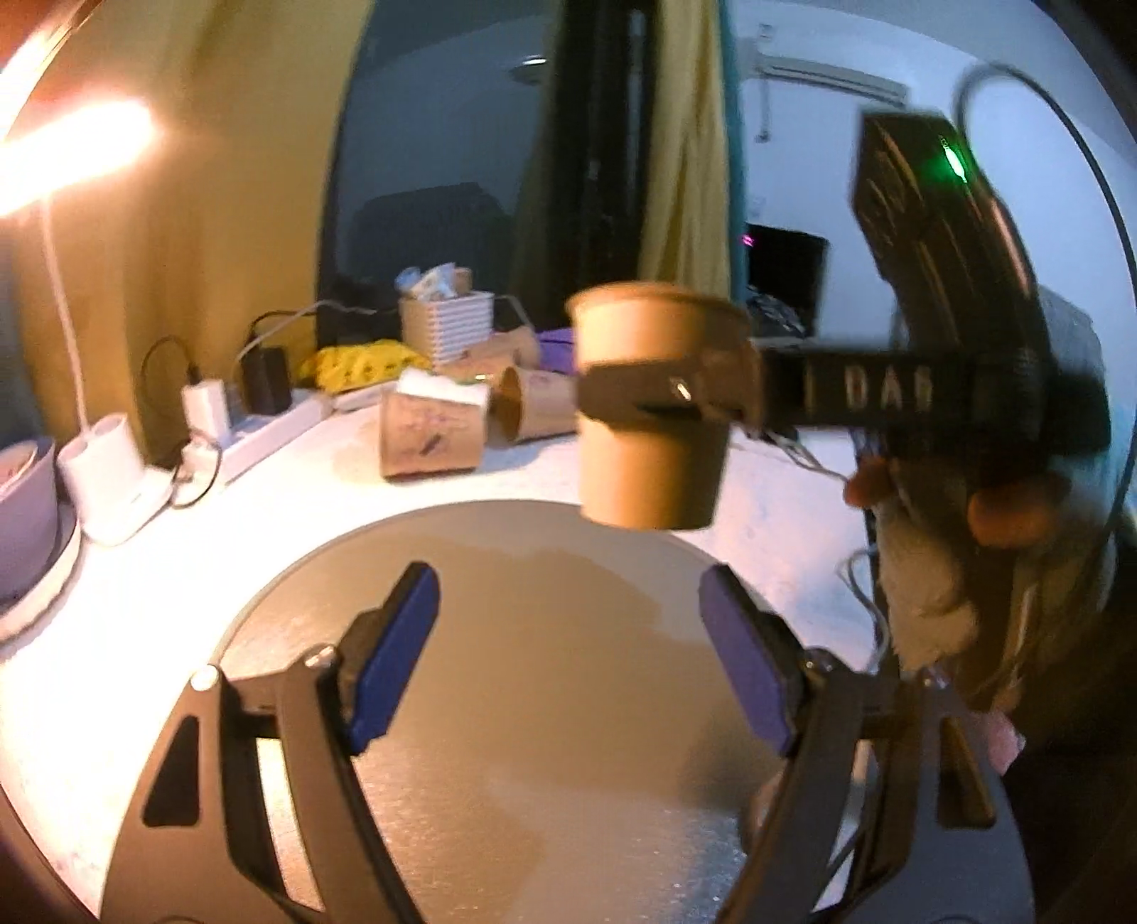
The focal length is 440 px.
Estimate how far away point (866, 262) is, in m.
1.55
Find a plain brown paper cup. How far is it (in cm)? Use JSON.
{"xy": [534, 402], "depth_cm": 38.1}
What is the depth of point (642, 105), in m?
0.89
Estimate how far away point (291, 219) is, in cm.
33.7
